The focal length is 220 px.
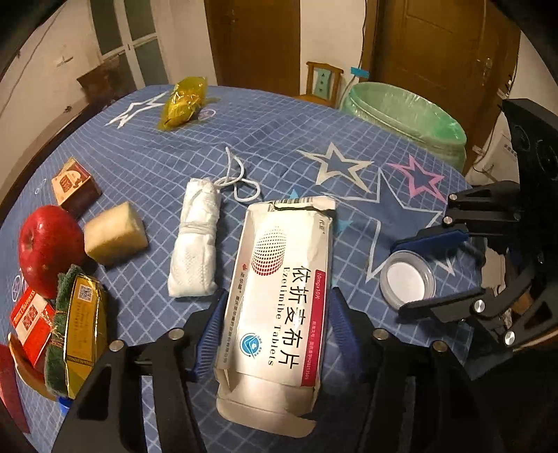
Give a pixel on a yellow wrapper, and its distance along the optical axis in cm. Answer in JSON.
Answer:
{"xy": [182, 103], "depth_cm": 23.6}

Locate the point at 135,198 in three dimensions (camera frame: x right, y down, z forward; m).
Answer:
(-0.144, -0.039, 0.176)

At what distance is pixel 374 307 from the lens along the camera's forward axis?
123mm

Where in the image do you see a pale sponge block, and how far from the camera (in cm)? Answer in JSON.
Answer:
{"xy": [115, 233], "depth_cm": 12.3}

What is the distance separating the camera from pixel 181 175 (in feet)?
0.614

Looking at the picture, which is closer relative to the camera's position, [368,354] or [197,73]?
[368,354]

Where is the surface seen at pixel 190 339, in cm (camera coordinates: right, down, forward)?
(-3.5, 4.0, 7.2)

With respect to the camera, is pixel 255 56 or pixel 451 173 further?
pixel 255 56

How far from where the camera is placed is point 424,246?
0.390 feet

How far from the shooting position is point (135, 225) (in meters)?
0.133

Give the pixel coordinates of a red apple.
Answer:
(49, 247)

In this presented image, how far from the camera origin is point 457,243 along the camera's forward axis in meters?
0.104

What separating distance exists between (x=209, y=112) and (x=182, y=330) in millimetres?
290

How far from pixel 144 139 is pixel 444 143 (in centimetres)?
46.9

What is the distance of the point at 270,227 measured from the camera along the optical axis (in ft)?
0.390

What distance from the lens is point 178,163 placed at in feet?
0.649

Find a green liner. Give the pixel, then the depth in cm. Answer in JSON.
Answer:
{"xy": [407, 115], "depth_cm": 38.5}

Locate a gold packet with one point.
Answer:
(83, 327)

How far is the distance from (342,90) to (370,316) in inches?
57.51

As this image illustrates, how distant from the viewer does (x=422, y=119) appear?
0.362 m

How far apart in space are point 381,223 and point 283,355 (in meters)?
0.124

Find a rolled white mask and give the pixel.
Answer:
(195,239)

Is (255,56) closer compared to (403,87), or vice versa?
(403,87)
